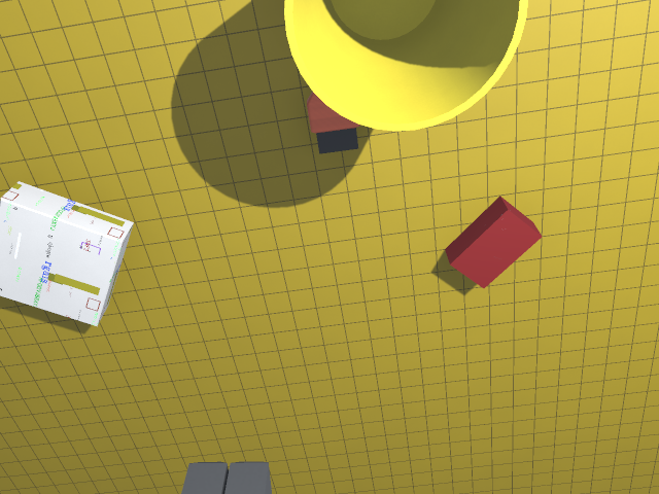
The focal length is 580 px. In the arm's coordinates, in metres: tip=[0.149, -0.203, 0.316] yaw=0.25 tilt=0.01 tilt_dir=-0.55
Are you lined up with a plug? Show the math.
Plug: at (331, 128)
Where the gripper would land: (291, 120)
Error right in the image ≈ 0.023 m
Error up in the image ≈ -0.001 m
Image right, in the arm's axes = (cos(yaw), sin(yaw)) = (cos(0.25), sin(0.25)) = (0.969, 0.247)
Image up, in the arm's axes = (-sin(yaw), cos(yaw)) = (-0.247, 0.969)
Move = error right * image right + error up * image up = 0.023 * (0.969, 0.247) + (-0.001) * (-0.247, 0.969) = (0.023, 0.005) m
Goal = tip + move = (0.149, -0.203) + (0.023, 0.005) = (0.172, -0.198) m
Distance to move = sqrt(0.023^2 + 0.005^2) = 0.024 m
Lined up (within 0.02 m)? 0.024 >= 0.02, so no
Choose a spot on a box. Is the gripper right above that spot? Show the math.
Box: at (59, 253)
Where the gripper would land: (291, 120)
Error right in the image ≈ -0.141 m
Error up in the image ≈ -0.069 m
Image right, in the arm's axes = (cos(yaw), sin(yaw)) = (cos(0.25), sin(0.25)) = (0.969, 0.247)
Image up, in the arm's axes = (-sin(yaw), cos(yaw)) = (-0.247, 0.969)
Move = error right * image right + error up * image up = -0.141 * (0.969, 0.247) + (-0.069) * (-0.247, 0.969) = (-0.120, -0.102) m
Goal = tip + move = (0.149, -0.203) + (-0.120, -0.102) = (0.029, -0.305) m
Distance to move = sqrt((-0.120)^2 + (-0.102)^2) = 0.157 m
Lined up (within 0.02 m)? 0.157 >= 0.02, so no
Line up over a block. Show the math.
Block: at (492, 243)
Where the gripper would land: (291, 120)
Error right in the image ≈ 0.118 m
Error up in the image ≈ -0.073 m
Image right, in the arm's axes = (cos(yaw), sin(yaw)) = (cos(0.25), sin(0.25)) = (0.969, 0.247)
Image up, in the arm's axes = (-sin(yaw), cos(yaw)) = (-0.247, 0.969)
Move = error right * image right + error up * image up = 0.118 * (0.969, 0.247) + (-0.073) * (-0.247, 0.969) = (0.132, -0.042) m
Goal = tip + move = (0.149, -0.203) + (0.132, -0.042) = (0.281, -0.245) m
Distance to move = sqrt(0.132^2 + (-0.042)^2) = 0.139 m
Lined up to begin with (within 0.02 m)? 0.139 >= 0.02, so no
